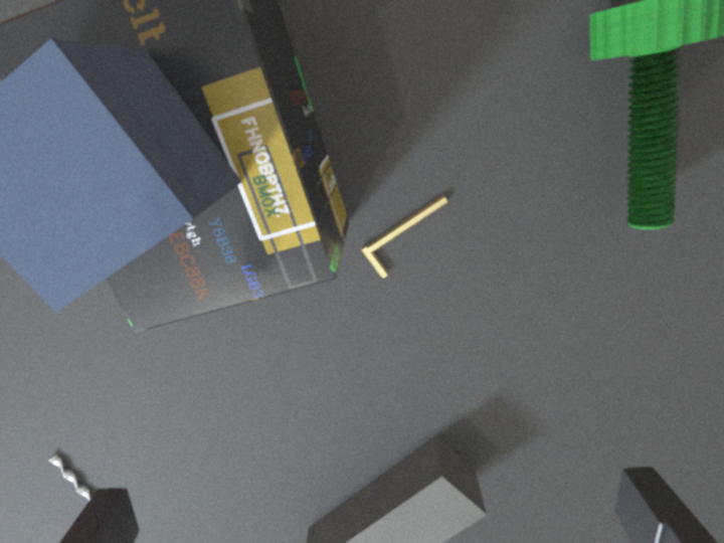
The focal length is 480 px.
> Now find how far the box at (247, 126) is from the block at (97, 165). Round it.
4 centimeters.
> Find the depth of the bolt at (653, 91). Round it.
16 centimeters.
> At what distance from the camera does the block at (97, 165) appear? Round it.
10 centimeters.
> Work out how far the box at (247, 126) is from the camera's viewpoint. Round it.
13 centimeters.
